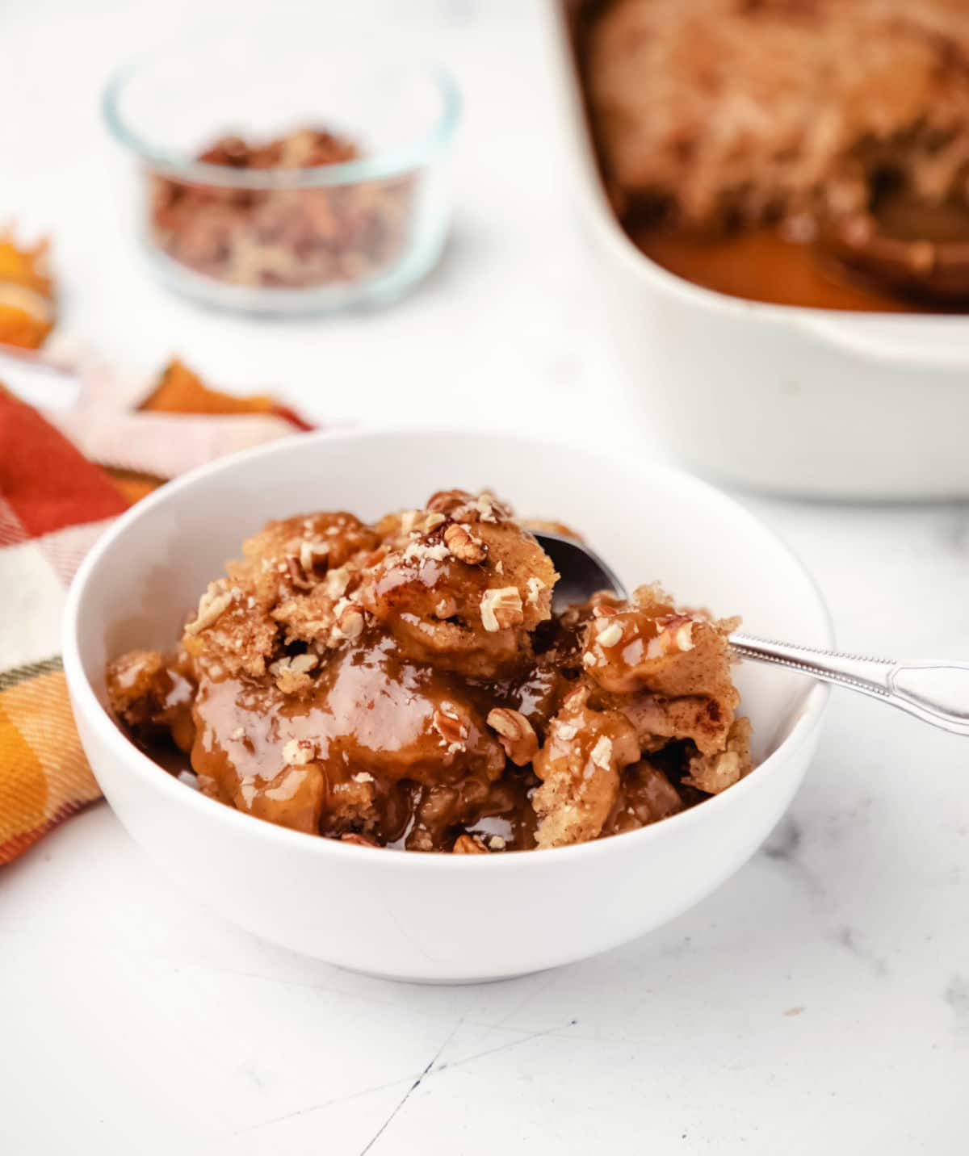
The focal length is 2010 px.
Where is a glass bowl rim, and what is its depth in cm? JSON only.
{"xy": [284, 177], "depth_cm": 58.4}
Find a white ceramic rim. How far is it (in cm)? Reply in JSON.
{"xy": [345, 848], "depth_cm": 33.2}
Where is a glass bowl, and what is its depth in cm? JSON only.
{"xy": [299, 198], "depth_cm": 59.5}
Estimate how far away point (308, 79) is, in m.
0.69
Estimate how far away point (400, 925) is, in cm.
34.0
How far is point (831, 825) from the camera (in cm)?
41.8
